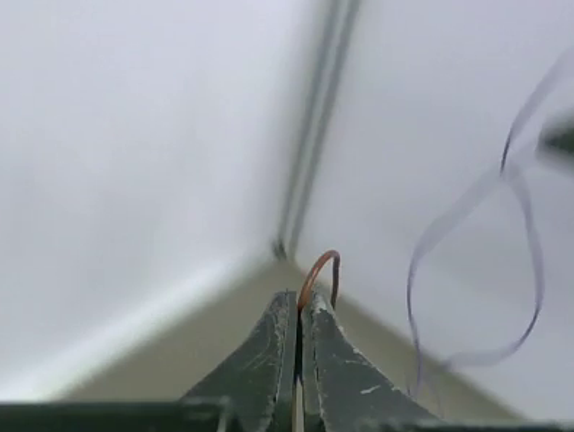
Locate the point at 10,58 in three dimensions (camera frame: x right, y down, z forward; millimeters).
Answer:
(-194, -110, 403)

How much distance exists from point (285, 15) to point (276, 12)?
0.02 metres

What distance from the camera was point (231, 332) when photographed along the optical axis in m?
0.68

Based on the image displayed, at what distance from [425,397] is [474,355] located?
0.10 meters

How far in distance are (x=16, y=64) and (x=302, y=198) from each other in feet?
1.51

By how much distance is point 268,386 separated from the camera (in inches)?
3.33

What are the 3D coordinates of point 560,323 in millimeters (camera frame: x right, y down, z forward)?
(307, 121, 626)

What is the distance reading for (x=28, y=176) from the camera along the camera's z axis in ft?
1.51

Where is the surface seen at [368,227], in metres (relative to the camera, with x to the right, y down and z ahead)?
(0.109, 0.016, 0.762)

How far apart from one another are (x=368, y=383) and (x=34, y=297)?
0.51 metres

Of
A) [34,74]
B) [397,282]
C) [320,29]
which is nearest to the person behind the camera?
[34,74]

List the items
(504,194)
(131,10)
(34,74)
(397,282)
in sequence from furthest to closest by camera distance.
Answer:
(397,282), (504,194), (131,10), (34,74)

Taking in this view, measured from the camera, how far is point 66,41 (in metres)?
0.43

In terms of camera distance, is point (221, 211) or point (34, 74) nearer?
point (34, 74)

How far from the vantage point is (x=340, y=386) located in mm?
84

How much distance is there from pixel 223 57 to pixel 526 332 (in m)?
0.46

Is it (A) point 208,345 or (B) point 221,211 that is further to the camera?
(B) point 221,211

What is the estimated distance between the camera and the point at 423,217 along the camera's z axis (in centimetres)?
70.1

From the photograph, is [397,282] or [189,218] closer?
[189,218]

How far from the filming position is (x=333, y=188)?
0.78 meters

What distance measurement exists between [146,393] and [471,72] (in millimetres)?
484

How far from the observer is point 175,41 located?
0.52 m

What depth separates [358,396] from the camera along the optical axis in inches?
3.15
